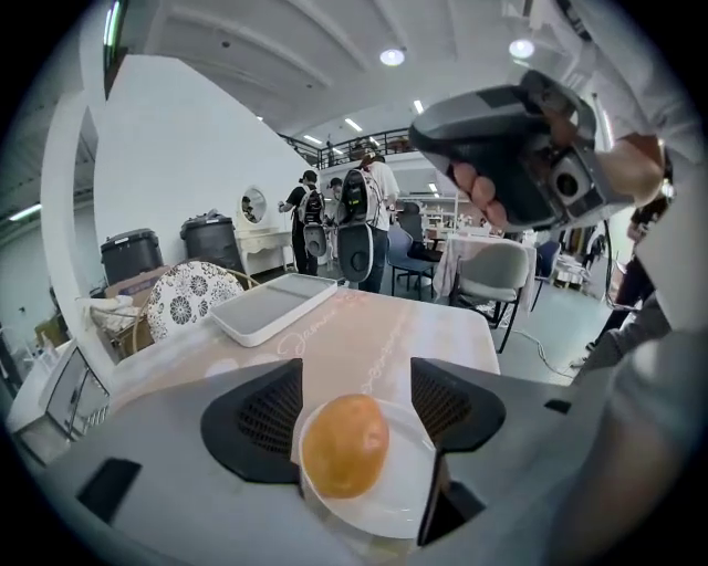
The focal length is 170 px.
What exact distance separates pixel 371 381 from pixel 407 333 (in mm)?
129

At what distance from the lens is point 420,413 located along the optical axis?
75 mm

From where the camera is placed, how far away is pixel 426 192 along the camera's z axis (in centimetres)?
479.6

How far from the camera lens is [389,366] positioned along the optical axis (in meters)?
0.229

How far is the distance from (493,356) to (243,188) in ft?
10.732

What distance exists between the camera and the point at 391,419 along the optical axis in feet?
0.483

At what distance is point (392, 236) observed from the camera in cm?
187.2

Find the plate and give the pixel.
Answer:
(405, 489)

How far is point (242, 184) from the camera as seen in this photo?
7.068ft

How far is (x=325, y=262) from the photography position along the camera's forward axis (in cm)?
372.0

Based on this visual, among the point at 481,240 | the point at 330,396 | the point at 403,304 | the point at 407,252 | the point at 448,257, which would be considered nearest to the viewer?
the point at 330,396

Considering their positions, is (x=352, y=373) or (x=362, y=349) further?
(x=362, y=349)

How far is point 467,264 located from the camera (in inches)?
38.40

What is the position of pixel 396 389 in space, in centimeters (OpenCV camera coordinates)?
(5.1, 14.0, 19.1)

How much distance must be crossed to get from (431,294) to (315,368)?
2153 millimetres

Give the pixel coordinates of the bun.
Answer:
(345, 448)

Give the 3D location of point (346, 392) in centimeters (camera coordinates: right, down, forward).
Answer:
(-1.3, 14.2, 18.9)

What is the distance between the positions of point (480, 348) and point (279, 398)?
1.030 feet

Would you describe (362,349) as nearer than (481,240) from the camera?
Yes
